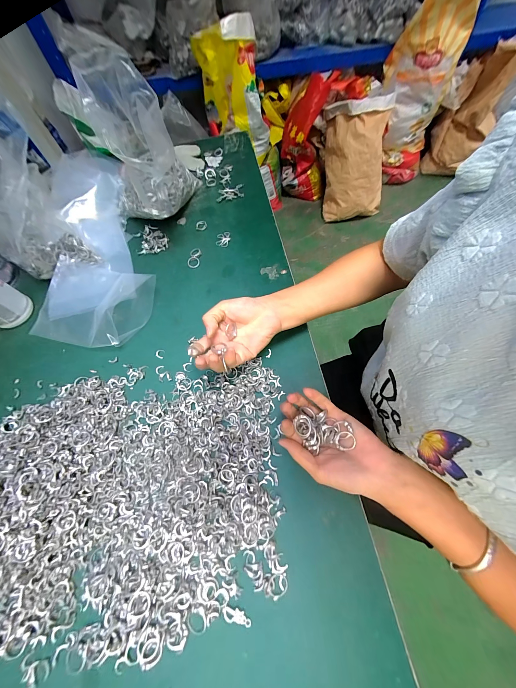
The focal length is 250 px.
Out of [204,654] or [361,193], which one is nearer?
[204,654]

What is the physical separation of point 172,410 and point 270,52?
1.82m

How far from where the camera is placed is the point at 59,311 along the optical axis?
0.43 meters

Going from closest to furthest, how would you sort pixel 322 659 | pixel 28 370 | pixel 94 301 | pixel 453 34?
pixel 322 659 → pixel 28 370 → pixel 94 301 → pixel 453 34

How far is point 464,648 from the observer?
2.484 ft

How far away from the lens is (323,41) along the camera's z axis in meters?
1.29

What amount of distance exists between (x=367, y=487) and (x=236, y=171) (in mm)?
657

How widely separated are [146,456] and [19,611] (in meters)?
0.18

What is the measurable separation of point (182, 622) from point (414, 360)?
348 mm

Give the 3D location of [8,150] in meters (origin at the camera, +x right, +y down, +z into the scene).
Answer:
(-0.328, -0.255, 0.326)

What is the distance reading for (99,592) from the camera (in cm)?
26.5

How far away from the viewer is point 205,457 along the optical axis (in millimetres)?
316

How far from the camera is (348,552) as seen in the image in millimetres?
273

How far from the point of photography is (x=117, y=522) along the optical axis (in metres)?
0.29

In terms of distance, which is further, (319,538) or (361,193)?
(361,193)

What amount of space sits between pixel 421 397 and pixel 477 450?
49 millimetres

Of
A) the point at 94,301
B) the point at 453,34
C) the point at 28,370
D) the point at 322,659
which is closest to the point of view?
the point at 322,659

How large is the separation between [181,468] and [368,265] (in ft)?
1.22

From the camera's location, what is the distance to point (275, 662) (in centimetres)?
24.2

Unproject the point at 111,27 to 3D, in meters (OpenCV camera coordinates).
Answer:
(-0.745, -1.612, 1.262)

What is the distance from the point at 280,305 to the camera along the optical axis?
0.33 m

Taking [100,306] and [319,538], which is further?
[100,306]

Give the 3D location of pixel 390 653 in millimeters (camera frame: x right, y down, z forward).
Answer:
(128, 300, 240)
